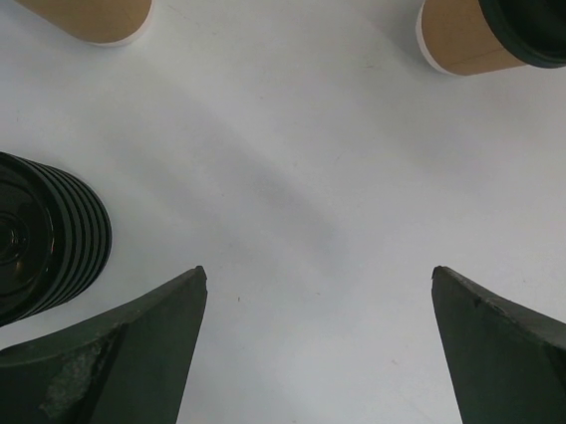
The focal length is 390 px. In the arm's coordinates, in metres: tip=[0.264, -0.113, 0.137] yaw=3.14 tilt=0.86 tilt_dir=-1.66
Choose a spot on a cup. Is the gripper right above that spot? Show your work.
Cup: pixel (101, 17)
Going straight down, the gripper lands at: (301, 252)
Offset right in the image ≈ -0.113 m
Offset up in the image ≈ 0.138 m
Image right, in the arm's axes = (cos(yaw), sin(yaw)) = (cos(3.14), sin(3.14)) = (-1.000, 0.002)
Image up, in the arm's axes = (-sin(yaw), cos(yaw)) = (-0.002, -1.000)
Move = offset right × image right + offset up × image up = -0.113 × (-1.000, 0.002) + 0.138 × (-0.002, -1.000) = (0.113, -0.138) m
Target = tip + move = (0.264, -0.113) + (0.113, -0.138) = (0.377, -0.251) m
Distance to move = √(0.113² + (-0.138)²) = 0.178 m
Lined up (within 0.02 m)? 0.178 ≥ 0.02, so no
